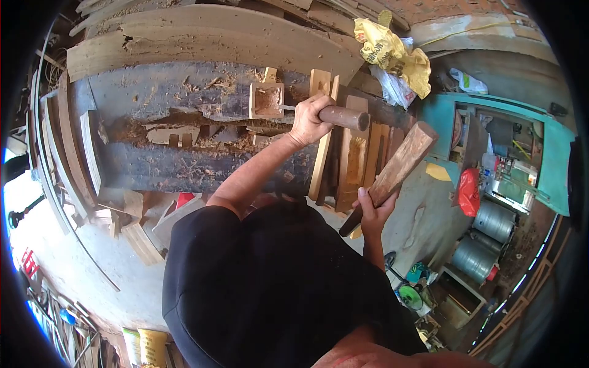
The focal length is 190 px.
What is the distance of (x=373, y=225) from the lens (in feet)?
1.12

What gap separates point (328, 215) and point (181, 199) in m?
1.07

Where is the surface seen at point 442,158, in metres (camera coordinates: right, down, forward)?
(1.227, -0.219, 1.201)

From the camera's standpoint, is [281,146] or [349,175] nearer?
[281,146]

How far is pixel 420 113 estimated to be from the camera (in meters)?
1.29

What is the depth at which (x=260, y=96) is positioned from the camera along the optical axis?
0.44 m

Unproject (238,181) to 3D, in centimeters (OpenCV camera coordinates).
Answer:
(-10.3, -0.5, 33.5)

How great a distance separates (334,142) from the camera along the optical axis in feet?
1.95

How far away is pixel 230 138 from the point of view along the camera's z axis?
3.595 feet

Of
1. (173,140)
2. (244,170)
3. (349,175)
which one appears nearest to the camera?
(244,170)

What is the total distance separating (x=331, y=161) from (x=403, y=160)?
0.37 metres

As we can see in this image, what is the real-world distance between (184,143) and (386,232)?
2.16 metres

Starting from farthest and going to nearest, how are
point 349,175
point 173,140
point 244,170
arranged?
1. point 349,175
2. point 173,140
3. point 244,170

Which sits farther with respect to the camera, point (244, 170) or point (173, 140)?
point (173, 140)

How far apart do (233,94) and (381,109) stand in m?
0.52

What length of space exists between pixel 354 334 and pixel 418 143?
0.25 meters

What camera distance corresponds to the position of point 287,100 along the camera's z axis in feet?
1.71

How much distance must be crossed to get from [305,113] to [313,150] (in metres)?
0.27

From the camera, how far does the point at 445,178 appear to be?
200.8 cm

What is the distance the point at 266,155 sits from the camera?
1.168ft

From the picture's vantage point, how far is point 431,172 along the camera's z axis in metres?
1.83

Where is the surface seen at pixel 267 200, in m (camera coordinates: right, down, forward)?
(-0.064, 0.036, 0.439)
